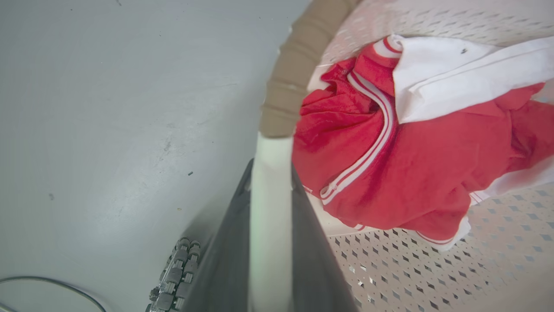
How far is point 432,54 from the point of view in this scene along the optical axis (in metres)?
0.162
